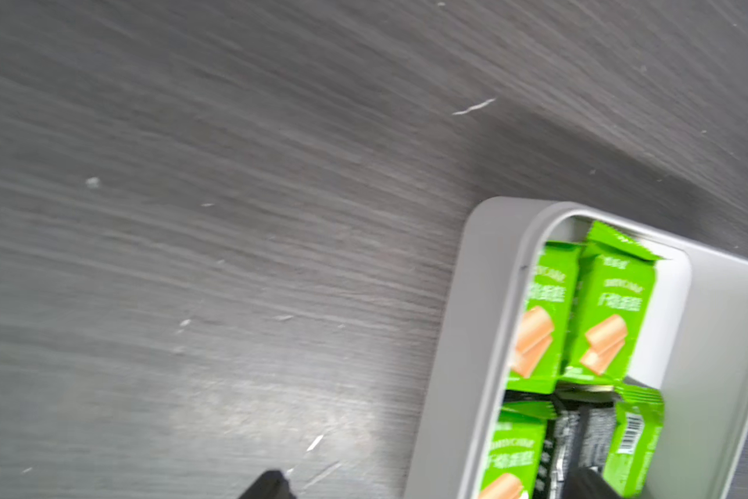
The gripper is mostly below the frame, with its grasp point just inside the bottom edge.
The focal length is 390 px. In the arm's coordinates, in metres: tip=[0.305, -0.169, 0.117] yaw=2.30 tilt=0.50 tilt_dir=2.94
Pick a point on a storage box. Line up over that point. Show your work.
Storage box: pixel (718, 301)
Spot straight below the gripper: (330, 352)
Offset right in the picture ≈ 0.241 m
Offset up in the picture ≈ 0.004 m
Picture right, in the arm's axes = (cos(yaw), sin(yaw)) = (cos(2.30), sin(2.30)) = (-0.666, 0.746)
Picture up, in the arm's axes = (-sin(yaw), cos(yaw)) = (-0.746, -0.666)
Move = offset right × picture right + offset up × picture up = 0.241 × (-0.666, 0.746) + 0.004 × (-0.746, -0.666) = (-0.163, 0.177) m
New position = tip + move = (0.305, -0.169) + (-0.163, 0.177) = (0.142, 0.008) m
Distance to move = √((-0.163)² + 0.177²) = 0.241 m
Already lined up (within 0.02 m)? 0.241 ≥ 0.02, so no
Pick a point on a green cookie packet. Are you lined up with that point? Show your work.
Green cookie packet: pixel (521, 432)
Spot straight below the gripper: (330, 352)
Offset right in the picture ≈ 0.085 m
Offset up in the picture ≈ -0.040 m
Picture right, in the arm's axes = (cos(yaw), sin(yaw)) = (cos(2.30), sin(2.30)) = (-0.666, 0.746)
Picture up, in the arm's axes = (-sin(yaw), cos(yaw)) = (-0.746, -0.666)
Move = offset right × picture right + offset up × picture up = 0.085 × (-0.666, 0.746) + (-0.040) × (-0.746, -0.666) = (-0.027, 0.090) m
New position = tip + move = (0.305, -0.169) + (-0.027, 0.090) = (0.278, -0.079) m
Distance to move = √((-0.027)² + 0.090²) = 0.094 m
Lined up (within 0.02 m)? 0.094 ≥ 0.02, so no
